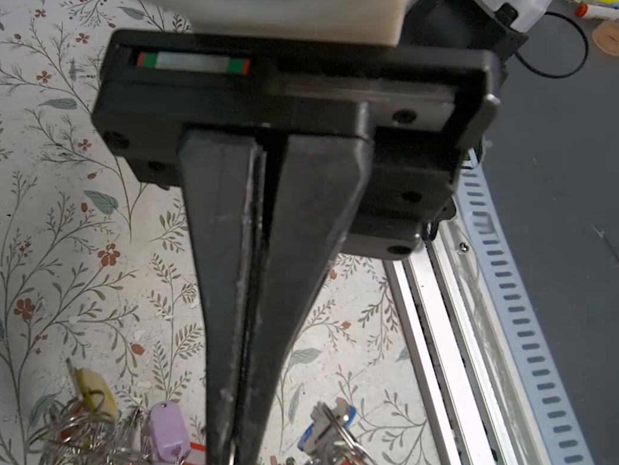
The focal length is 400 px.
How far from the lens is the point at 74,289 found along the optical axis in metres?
0.293

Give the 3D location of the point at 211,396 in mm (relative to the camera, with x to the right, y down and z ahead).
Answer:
(-24, 37, 93)

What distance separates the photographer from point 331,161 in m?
0.098

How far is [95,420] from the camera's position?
0.855ft

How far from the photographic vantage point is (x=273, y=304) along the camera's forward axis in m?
0.095

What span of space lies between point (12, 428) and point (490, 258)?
1.449 ft

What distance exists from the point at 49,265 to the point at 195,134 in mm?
272

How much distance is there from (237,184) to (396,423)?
300 mm

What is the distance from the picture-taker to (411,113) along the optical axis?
0.112 meters

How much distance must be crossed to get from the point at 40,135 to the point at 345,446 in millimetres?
367

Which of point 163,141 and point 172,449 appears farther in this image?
point 172,449

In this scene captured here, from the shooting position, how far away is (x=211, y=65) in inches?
4.13

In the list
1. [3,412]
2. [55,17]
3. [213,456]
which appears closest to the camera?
[213,456]

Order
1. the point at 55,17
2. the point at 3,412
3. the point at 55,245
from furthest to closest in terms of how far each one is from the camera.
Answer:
the point at 55,17 → the point at 55,245 → the point at 3,412

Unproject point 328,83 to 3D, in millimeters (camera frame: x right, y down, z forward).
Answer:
(3, -34, 104)

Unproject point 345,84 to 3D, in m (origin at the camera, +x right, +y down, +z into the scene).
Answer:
(0.008, -0.033, 0.105)

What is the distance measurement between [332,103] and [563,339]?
41.4 cm

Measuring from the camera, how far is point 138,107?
9.9cm

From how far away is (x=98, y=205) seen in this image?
0.329m

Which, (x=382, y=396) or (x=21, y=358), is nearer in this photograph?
(x=21, y=358)

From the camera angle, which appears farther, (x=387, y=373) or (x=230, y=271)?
(x=387, y=373)

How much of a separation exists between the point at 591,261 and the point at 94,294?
0.487 meters

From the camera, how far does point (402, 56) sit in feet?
0.342
